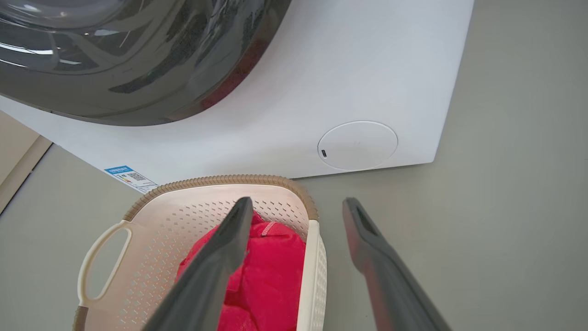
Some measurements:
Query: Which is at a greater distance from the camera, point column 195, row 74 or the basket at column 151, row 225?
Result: the basket at column 151, row 225
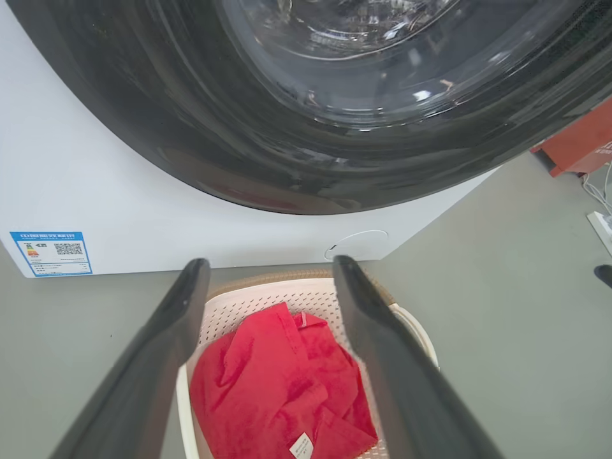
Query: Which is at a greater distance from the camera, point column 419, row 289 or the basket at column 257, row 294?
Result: point column 419, row 289
